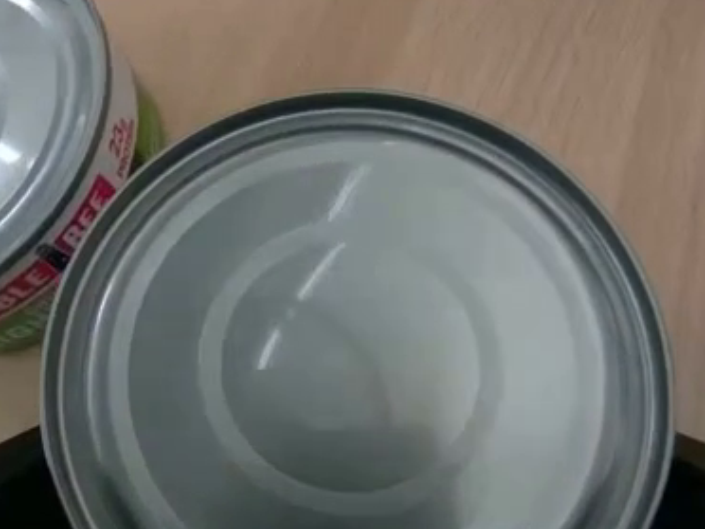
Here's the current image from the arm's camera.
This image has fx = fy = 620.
**Question:** What is the separation between the fingertips and the silver-lidded can at 361,437, in centimetres? Answer in JSON.
**Answer:** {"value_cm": 3.8}

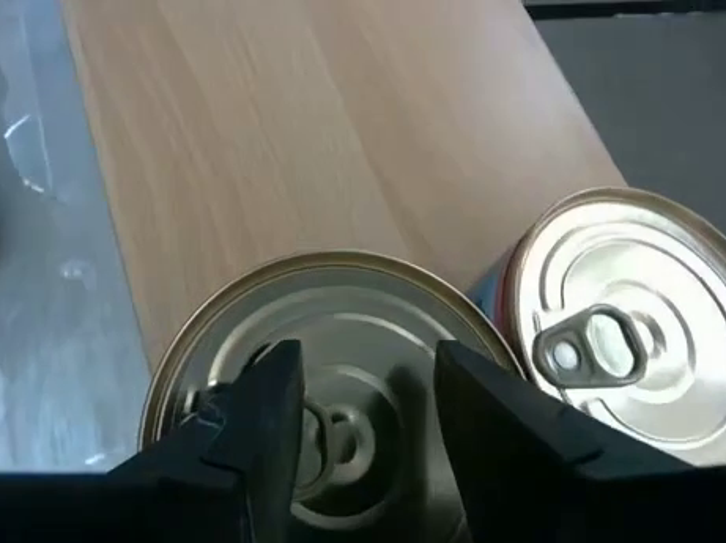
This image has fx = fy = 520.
**Question:** What is the separation between the fingertips and the gold-lidded tin at 367,309, in centimetres? Answer in JSON.
**Answer:** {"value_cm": 1.9}

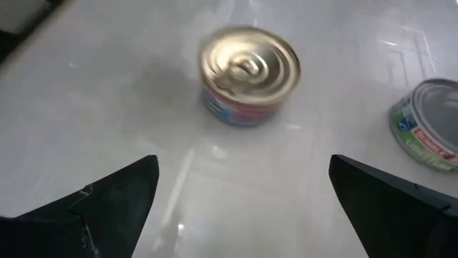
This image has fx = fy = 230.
**Question:** What is the separation between the fingertips and the can at 250,65, in centimetres? Answer in JSON.
**Answer:** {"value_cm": 11.4}

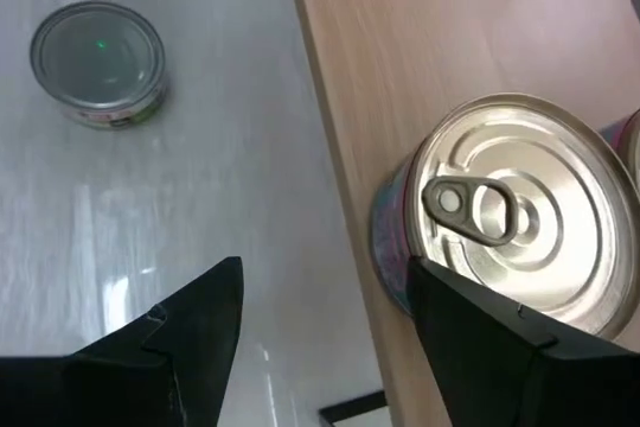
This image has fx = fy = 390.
**Question:** What is the separation between the fingertips and the can at 98,55, in centimetres? Answer in JSON.
**Answer:** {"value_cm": 25.0}

